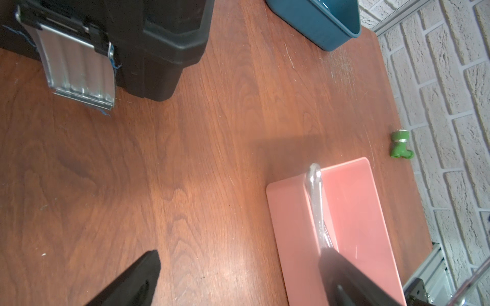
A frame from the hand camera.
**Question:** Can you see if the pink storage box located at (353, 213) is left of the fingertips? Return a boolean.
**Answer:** false

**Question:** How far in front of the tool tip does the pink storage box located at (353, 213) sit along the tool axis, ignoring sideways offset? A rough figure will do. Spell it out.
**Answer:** one hundred fifty-six millimetres

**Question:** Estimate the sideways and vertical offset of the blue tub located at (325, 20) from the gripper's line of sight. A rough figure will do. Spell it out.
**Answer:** one hundred sixty-eight millimetres right / one hundred fifty-eight millimetres up

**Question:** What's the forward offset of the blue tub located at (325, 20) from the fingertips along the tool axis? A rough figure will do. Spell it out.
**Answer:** three hundred fifty-eight millimetres

